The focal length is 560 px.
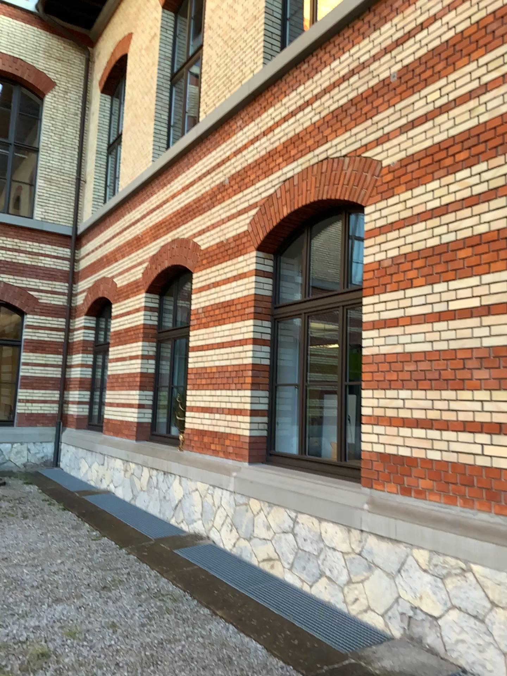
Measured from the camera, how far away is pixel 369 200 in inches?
187

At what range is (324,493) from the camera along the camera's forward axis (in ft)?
15.6

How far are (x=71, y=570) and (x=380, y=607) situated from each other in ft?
8.84

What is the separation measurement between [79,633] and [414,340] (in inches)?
123

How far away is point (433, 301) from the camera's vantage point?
409cm

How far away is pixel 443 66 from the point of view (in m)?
4.21

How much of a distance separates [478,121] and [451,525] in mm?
2778

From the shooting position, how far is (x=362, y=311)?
15.4 feet

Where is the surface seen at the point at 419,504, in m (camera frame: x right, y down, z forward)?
(1.19, 1.24, 3.99)

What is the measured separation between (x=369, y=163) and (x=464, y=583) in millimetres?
3277

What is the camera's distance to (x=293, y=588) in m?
4.66

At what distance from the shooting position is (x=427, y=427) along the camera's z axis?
13.2ft

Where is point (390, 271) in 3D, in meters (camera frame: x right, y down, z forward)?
(1.10, -0.47, 4.47)

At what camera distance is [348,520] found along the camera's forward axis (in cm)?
443

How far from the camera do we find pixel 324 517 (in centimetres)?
461

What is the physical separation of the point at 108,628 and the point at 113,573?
111 cm

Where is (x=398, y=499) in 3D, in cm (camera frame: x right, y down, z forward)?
(109, 125, 416)

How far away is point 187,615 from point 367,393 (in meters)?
2.18
